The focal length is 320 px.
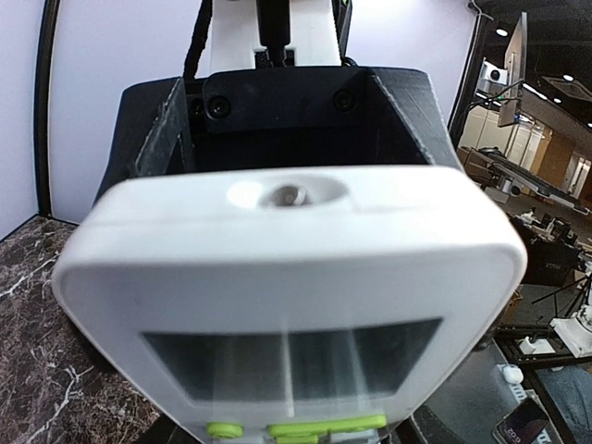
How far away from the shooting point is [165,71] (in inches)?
24.71

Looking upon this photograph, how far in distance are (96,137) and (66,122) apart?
0.357ft

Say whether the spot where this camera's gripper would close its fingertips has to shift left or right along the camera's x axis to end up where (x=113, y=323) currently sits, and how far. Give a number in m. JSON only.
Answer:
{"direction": "left", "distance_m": 0.023}

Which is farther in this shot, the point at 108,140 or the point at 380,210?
the point at 108,140

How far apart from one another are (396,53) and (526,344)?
2.489ft

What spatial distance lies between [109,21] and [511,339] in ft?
4.133

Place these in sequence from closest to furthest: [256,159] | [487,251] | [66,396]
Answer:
[487,251]
[256,159]
[66,396]

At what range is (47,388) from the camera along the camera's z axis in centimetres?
31.4

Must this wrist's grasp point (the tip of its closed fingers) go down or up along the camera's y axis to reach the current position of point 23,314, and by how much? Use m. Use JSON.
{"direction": "down", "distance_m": 0.106}

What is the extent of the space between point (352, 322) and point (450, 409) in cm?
58.0

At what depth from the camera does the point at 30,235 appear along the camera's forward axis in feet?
1.959

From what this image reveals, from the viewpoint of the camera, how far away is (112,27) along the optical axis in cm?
57.0

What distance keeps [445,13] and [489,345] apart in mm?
763

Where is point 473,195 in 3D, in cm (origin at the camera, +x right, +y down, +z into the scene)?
(2.2, -0.3, 3.3)

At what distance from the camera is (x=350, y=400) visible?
48 millimetres

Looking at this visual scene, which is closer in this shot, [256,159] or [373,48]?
[256,159]

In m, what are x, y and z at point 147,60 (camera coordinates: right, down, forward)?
(-0.322, -0.372, 0.614)

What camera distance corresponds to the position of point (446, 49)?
56.9 centimetres

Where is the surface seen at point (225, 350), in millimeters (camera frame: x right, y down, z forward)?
(-8, 16, 36)

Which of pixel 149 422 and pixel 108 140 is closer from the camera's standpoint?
pixel 149 422

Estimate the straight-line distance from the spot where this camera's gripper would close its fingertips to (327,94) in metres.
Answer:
0.096

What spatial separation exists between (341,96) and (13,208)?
2.911ft

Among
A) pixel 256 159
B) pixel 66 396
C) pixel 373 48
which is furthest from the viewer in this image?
pixel 373 48

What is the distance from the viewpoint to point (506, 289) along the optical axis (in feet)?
0.104

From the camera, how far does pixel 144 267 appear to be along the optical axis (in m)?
0.028

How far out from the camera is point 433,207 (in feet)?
0.104

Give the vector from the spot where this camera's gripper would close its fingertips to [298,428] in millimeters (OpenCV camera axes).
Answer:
(0, -14, -39)
